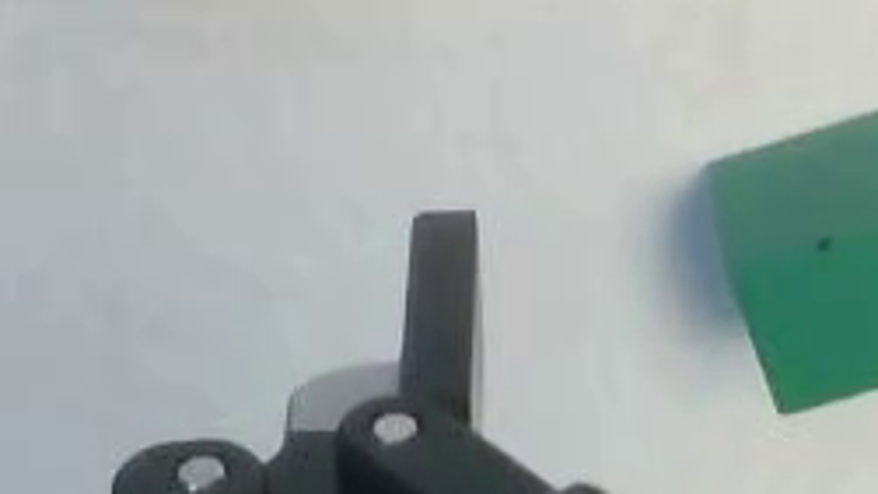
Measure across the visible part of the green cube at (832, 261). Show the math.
Real size ≈ 6.7 cm
Endpoints: (797, 139), (869, 391)
Size in pixels = sqrt((869 - 797)^2 + (391 - 139)^2) = 262 px
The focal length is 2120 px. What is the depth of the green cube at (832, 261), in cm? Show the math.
Depth = focal length * real size / size in pixels = 2120 * 6.7 / 262 = 54.2 cm
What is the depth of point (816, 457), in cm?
61.5
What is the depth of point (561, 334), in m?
0.585
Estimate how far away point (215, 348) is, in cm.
58.6
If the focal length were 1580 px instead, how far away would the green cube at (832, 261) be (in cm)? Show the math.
Depth = focal length * real size / size in pixels = 1580 * 6.7 / 262 = 40.4 cm
